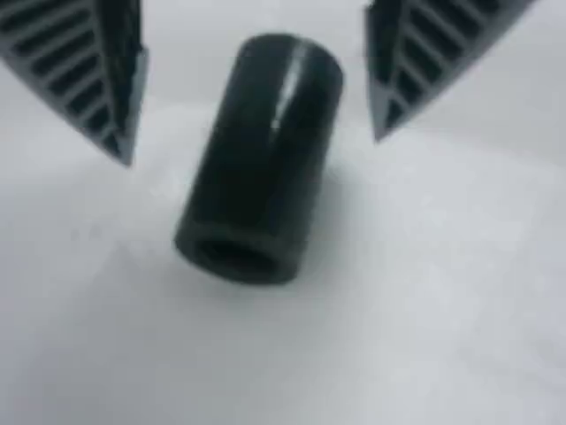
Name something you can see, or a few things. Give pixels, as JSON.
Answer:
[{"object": "lone sleeve", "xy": [256, 160]}]

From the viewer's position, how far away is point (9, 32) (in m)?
0.082
